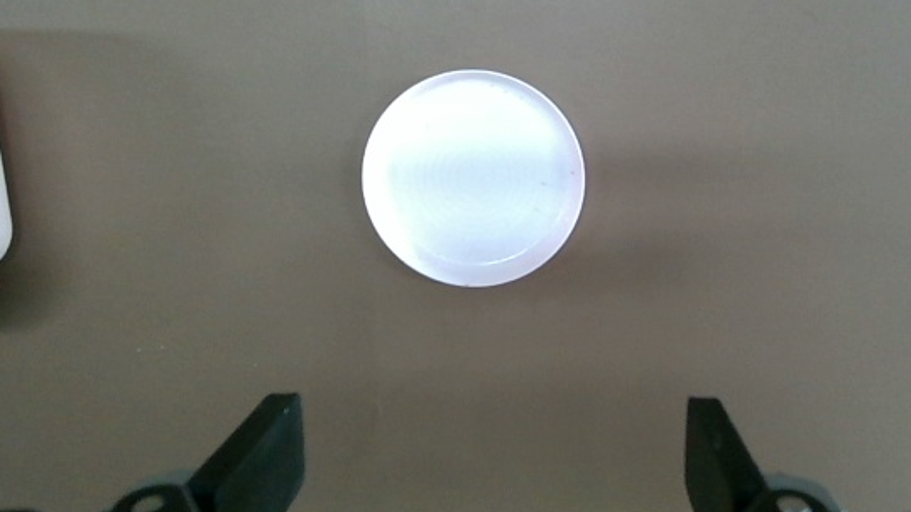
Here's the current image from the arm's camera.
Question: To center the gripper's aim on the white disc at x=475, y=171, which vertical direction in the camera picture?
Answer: up

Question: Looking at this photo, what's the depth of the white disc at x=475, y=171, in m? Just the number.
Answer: 0.559

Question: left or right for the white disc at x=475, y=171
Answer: left

